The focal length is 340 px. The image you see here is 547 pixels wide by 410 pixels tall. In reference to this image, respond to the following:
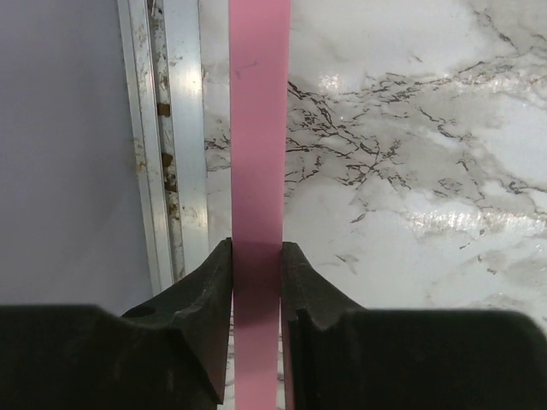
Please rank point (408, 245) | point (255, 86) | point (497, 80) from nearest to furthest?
1. point (255, 86)
2. point (497, 80)
3. point (408, 245)

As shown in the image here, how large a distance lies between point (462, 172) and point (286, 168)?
0.099m

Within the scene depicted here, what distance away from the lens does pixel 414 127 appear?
7.08 inches

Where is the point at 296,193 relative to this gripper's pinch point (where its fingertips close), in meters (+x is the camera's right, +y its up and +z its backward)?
(0.018, 0.028, -0.045)

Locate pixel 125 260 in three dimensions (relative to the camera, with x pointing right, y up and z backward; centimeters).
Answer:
(-9.5, -3.2, -21.0)

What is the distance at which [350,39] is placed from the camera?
6.59 inches

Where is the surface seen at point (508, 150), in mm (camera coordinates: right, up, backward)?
(127, 32, -181)

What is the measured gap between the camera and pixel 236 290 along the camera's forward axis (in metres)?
0.141

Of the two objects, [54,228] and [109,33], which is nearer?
[54,228]

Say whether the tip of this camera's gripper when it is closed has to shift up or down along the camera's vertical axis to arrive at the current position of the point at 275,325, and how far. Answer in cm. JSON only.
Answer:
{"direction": "down", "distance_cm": 3.3}

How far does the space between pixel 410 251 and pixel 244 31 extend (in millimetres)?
157

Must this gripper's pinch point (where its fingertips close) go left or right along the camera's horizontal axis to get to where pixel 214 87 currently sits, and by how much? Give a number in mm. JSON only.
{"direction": "left", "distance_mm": 26}

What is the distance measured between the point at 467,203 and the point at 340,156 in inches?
3.13

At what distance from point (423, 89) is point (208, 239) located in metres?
0.150

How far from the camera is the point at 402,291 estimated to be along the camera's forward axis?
21.2cm

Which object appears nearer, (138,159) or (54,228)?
(54,228)

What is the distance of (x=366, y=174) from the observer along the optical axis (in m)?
0.189

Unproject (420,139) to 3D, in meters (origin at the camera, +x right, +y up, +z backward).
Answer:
(0.079, 0.038, -0.182)

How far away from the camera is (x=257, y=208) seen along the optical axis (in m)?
0.128

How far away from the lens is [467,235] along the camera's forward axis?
0.650ft

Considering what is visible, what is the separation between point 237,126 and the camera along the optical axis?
4.64 inches

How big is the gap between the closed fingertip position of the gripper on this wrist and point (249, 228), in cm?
2.2

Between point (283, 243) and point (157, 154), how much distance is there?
11.3 centimetres

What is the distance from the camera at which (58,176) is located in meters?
0.151

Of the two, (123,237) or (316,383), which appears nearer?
(316,383)

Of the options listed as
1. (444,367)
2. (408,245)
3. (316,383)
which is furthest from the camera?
(408,245)

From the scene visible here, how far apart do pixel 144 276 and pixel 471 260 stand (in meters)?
0.217
